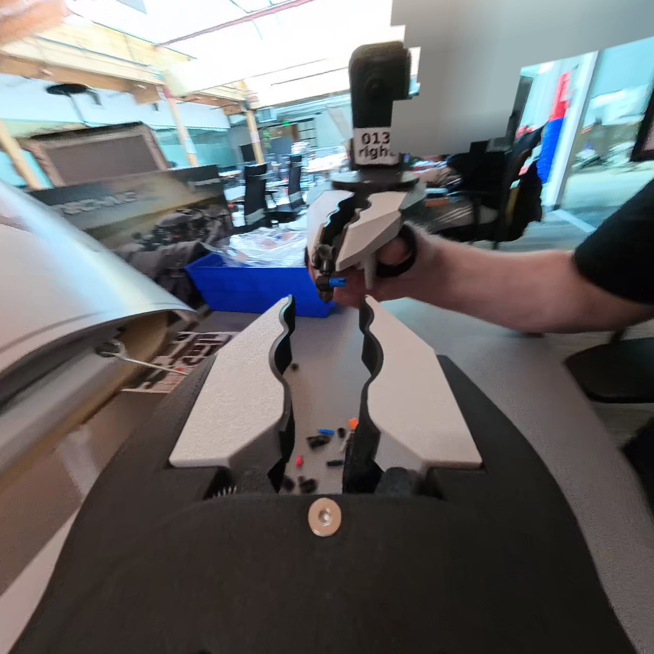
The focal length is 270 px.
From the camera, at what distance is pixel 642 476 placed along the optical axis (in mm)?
226

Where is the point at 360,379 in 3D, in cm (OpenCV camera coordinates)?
(4.3, 6.9, 35.6)

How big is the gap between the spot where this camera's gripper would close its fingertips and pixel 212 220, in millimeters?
558

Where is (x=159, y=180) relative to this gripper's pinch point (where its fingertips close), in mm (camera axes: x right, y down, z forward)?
(-300, -246, 338)

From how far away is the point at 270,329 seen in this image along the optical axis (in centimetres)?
10.6

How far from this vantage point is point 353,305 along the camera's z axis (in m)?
0.264

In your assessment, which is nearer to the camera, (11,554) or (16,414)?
(16,414)

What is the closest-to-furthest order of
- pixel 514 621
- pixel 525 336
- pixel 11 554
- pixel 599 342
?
pixel 514 621 → pixel 11 554 → pixel 525 336 → pixel 599 342

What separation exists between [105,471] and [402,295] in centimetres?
27.4

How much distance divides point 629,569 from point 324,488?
211 mm

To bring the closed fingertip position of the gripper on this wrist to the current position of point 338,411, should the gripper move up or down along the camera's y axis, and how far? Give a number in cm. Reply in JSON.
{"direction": "down", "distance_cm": 11.4}

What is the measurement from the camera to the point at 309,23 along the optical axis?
14.814 feet

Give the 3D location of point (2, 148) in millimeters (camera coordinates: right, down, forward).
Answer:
(-4650, -2558, 3928)

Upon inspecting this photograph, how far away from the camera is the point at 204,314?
57.6 cm

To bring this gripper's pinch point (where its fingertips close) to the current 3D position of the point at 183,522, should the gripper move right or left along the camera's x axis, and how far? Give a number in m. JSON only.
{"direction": "left", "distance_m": 0.026}

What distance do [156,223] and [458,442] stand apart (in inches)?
23.21

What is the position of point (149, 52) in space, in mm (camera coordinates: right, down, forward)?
(-3089, -4781, 4781)

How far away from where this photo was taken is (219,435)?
0.221 ft

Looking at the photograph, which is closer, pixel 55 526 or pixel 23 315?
pixel 23 315

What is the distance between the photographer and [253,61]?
4.905 m

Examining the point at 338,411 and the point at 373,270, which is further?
the point at 338,411

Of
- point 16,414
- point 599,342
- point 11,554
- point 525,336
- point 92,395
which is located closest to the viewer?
point 16,414

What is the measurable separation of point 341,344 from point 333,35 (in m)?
6.325

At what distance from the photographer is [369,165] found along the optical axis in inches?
9.90

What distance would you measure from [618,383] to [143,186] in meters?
0.717

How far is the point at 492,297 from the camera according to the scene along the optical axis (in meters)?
0.313

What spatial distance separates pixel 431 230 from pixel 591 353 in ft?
5.535
